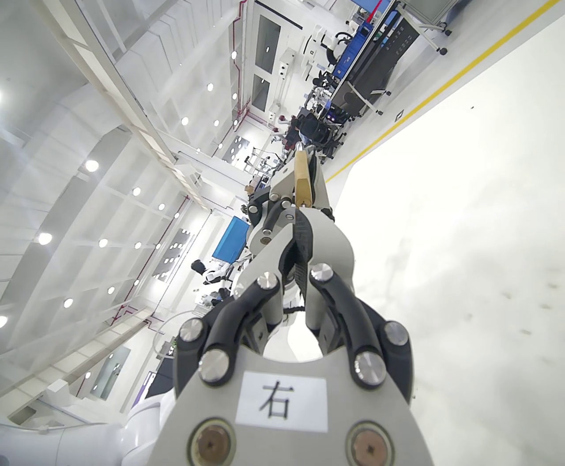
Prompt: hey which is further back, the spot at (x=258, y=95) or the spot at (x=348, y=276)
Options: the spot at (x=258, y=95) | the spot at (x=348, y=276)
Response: the spot at (x=258, y=95)

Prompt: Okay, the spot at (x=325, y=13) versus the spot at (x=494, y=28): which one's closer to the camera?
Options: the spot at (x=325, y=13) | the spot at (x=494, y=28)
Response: the spot at (x=494, y=28)

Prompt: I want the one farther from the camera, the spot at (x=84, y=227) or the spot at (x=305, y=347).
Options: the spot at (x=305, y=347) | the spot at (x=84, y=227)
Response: the spot at (x=84, y=227)

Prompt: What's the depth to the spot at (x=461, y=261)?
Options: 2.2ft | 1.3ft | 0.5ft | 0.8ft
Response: 0.8ft

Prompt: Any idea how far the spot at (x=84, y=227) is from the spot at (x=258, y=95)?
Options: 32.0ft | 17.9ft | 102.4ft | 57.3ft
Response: 17.9ft

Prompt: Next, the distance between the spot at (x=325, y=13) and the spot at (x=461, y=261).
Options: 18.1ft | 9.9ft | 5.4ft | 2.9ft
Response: 18.1ft

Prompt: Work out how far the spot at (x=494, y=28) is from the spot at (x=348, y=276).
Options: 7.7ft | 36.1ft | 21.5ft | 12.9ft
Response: 7.7ft

